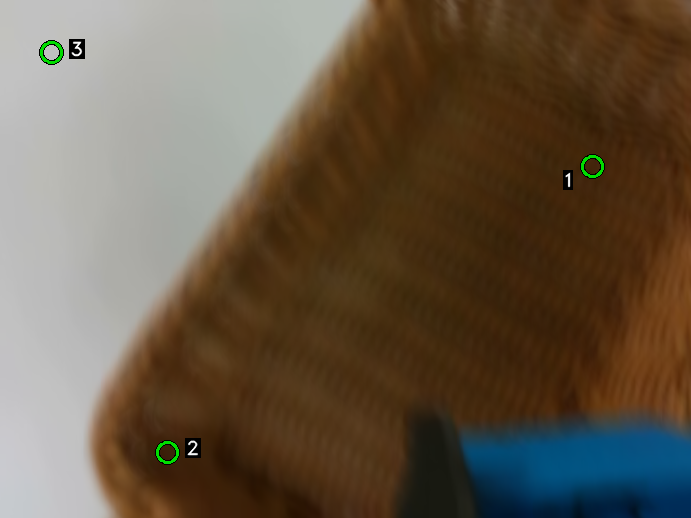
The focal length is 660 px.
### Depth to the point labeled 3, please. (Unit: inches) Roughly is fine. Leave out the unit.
14

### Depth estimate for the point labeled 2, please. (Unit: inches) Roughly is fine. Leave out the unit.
10

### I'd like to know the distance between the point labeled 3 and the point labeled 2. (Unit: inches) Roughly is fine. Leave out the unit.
9

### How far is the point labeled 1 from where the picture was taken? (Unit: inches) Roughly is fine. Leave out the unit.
13

